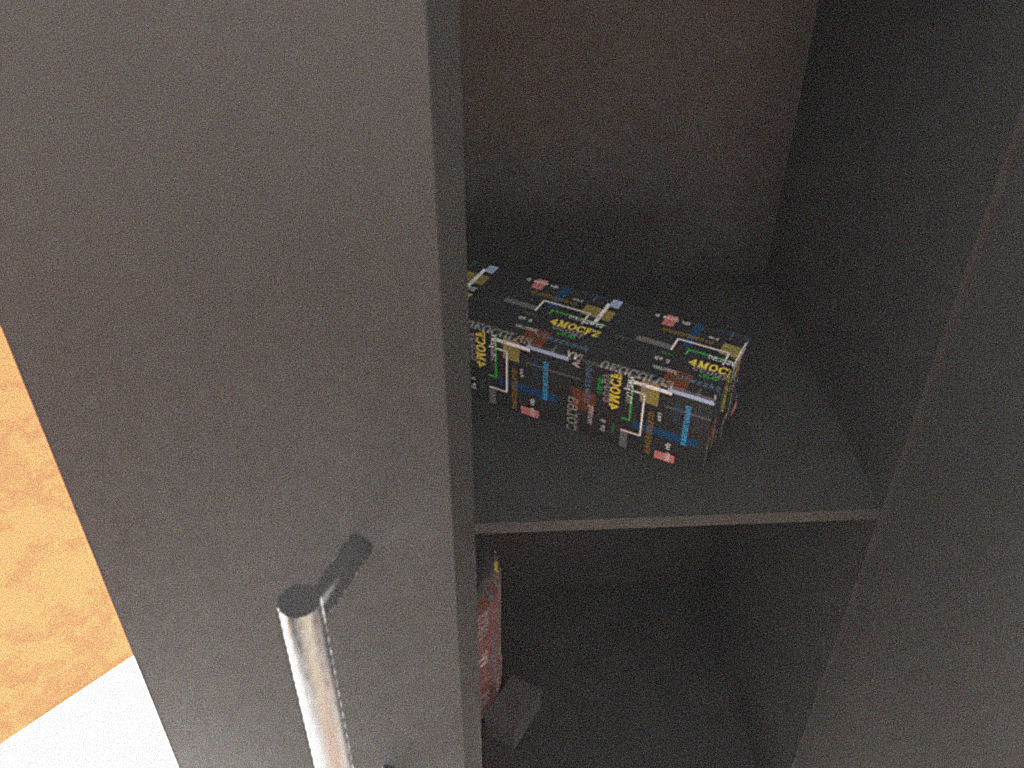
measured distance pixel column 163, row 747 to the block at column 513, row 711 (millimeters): 203
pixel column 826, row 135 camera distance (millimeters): 400
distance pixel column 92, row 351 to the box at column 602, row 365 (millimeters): 183
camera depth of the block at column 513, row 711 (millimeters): 539
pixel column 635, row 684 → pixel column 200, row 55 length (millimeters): 477
